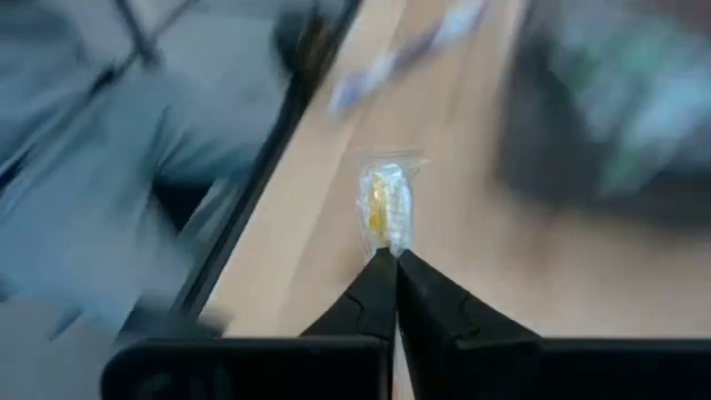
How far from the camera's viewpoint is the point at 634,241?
7.49 inches

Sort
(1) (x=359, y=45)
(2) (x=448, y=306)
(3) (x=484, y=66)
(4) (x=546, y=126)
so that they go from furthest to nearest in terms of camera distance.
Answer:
(1) (x=359, y=45)
(3) (x=484, y=66)
(4) (x=546, y=126)
(2) (x=448, y=306)

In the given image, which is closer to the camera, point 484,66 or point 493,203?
point 493,203

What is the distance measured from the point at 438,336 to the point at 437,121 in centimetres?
21.3

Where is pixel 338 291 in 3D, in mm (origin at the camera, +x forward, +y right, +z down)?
(199, -11, 50)

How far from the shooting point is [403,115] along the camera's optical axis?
26.4cm

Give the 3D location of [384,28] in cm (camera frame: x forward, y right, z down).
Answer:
(32.7, 2.5, -15.9)

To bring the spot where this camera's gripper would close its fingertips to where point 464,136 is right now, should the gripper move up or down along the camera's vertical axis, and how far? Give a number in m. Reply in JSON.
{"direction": "up", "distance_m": 0.064}

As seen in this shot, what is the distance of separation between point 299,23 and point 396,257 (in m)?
0.225

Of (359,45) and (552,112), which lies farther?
(359,45)

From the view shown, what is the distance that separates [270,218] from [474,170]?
0.443 ft

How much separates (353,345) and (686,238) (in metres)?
0.232

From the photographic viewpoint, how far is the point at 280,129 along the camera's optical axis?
274 mm

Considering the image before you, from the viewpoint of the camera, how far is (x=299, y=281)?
0.205 metres

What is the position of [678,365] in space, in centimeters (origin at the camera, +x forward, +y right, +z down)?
(3.4, 3.1, 1.6)

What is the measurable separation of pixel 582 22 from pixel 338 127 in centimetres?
20.7

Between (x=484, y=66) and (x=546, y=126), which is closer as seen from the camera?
(x=546, y=126)

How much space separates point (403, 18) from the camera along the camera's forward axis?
0.332 metres

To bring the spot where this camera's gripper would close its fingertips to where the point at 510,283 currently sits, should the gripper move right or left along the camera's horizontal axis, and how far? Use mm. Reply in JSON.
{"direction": "right", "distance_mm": 70}

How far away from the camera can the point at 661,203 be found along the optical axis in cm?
19.9

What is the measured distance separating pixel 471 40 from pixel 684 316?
0.786 feet

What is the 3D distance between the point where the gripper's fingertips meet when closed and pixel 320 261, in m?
0.107

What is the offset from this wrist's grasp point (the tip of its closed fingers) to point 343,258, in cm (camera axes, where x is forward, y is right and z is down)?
(10.0, -1.8, 1.4)

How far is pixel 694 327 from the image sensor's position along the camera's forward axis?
16.6 centimetres

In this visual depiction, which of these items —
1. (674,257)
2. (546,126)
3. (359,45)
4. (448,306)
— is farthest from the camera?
(359,45)

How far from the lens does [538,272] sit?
189mm

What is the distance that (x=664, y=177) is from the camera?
0.207 m
